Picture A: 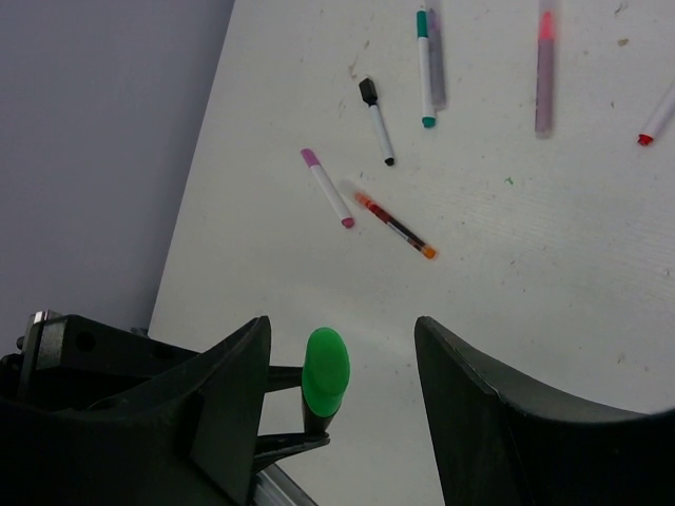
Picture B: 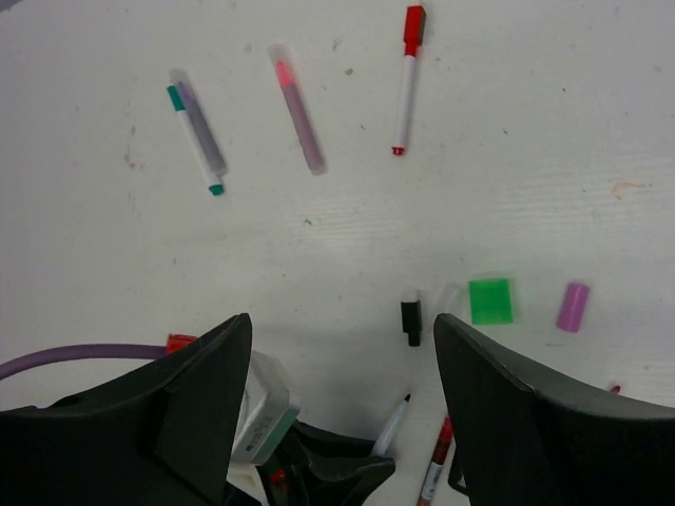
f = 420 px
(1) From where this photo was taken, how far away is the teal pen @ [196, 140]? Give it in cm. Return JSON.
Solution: {"estimate_cm": 39.0}
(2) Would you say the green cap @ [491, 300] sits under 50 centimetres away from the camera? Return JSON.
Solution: {"estimate": true}
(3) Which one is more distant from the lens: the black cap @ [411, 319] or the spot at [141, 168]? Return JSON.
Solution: {"estimate": "spot at [141, 168]"}
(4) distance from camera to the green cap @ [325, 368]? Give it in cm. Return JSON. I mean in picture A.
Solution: {"estimate_cm": 15.0}
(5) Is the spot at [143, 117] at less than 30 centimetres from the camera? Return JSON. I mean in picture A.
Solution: {"estimate": false}
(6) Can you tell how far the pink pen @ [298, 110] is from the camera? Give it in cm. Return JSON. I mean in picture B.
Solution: {"estimate_cm": 34.4}
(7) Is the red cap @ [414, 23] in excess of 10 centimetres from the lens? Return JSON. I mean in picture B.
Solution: {"estimate": true}
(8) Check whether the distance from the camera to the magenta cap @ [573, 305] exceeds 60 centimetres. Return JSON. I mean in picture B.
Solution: {"estimate": false}
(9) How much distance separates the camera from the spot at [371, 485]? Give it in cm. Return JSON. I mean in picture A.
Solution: {"estimate_cm": 40.3}
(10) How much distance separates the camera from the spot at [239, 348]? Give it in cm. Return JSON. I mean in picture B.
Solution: {"estimate_cm": 13.3}
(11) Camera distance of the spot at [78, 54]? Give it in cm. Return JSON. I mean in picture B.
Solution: {"estimate_cm": 47.6}
